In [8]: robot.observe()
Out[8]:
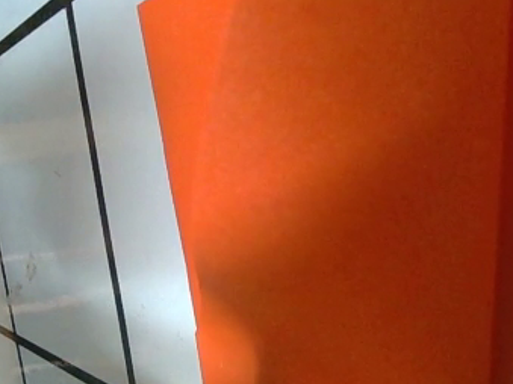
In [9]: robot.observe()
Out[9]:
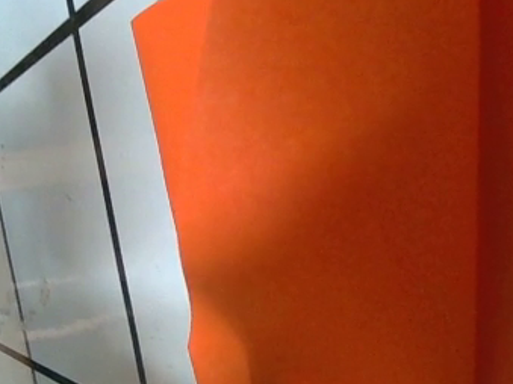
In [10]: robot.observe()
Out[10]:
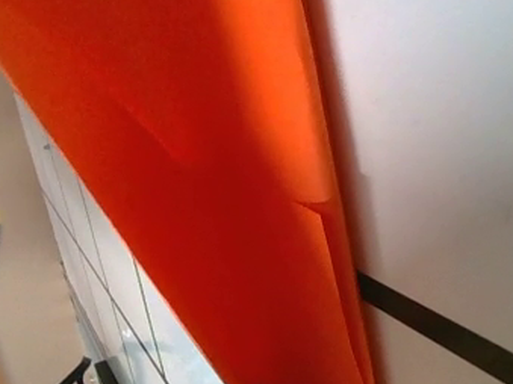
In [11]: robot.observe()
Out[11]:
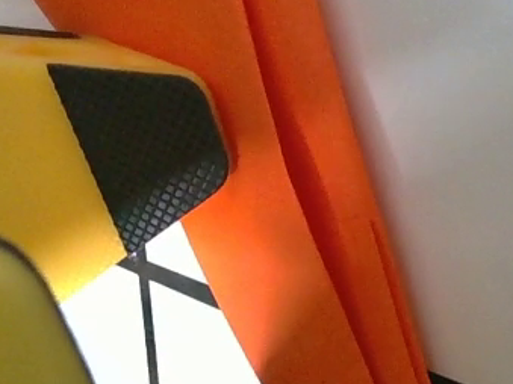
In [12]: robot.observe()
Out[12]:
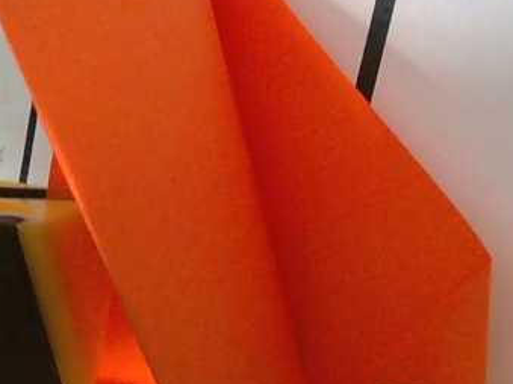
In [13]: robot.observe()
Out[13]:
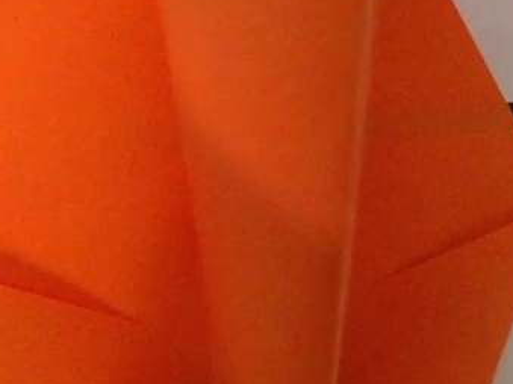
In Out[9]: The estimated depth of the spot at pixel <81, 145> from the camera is 0.150 m.
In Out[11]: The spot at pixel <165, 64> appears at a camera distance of 0.087 m.
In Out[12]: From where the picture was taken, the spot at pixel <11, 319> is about 0.083 m away.
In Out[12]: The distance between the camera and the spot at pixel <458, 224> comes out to 0.104 m.
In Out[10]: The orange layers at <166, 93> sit 0.080 m from the camera.
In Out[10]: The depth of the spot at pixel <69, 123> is 0.082 m.
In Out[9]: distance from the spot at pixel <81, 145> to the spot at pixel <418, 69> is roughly 0.106 m
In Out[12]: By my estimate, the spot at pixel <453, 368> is 0.103 m from the camera.
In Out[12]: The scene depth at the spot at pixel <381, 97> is 0.113 m.
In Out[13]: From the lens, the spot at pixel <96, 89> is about 0.090 m away.
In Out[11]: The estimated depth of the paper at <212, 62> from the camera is 0.082 m.
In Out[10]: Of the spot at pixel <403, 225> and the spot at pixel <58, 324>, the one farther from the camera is the spot at pixel <58, 324>.
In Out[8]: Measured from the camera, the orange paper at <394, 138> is 0.068 m away.
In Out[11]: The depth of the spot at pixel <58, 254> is 0.069 m.
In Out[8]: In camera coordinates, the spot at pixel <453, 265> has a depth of 0.066 m.
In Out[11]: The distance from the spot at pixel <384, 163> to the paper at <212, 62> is 0.028 m.
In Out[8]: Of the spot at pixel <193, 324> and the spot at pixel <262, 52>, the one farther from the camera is the spot at pixel <193, 324>.
